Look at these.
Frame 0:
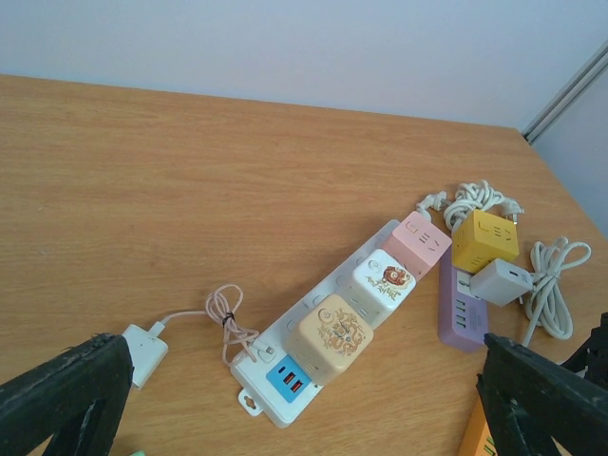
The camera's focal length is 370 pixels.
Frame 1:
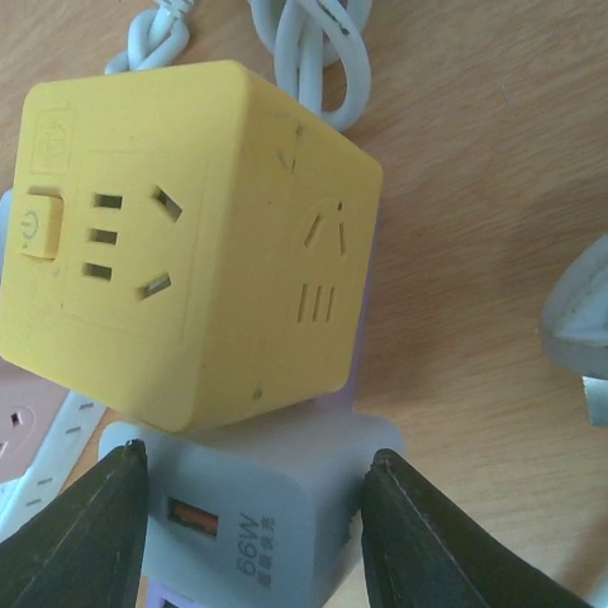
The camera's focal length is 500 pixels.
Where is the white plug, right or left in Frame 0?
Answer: right
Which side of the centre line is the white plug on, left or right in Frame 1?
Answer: right
